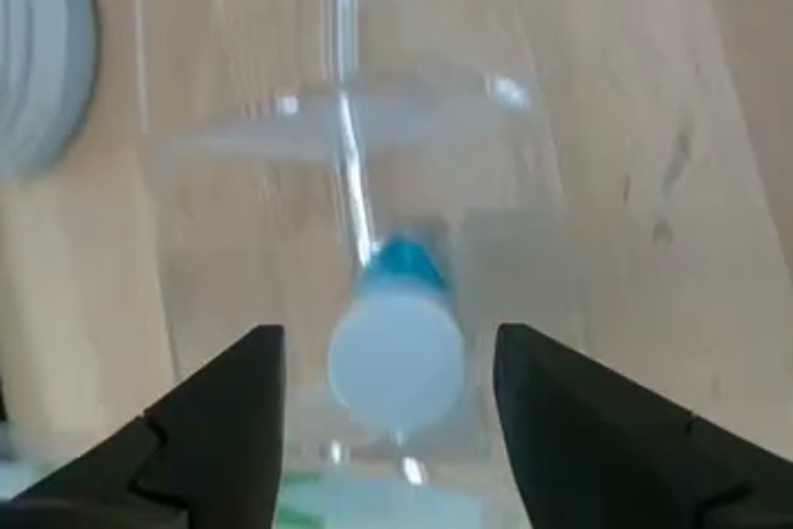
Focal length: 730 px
[request] depth from camera for the white cap
Don't use digits.
[reply] one hundred nine millimetres
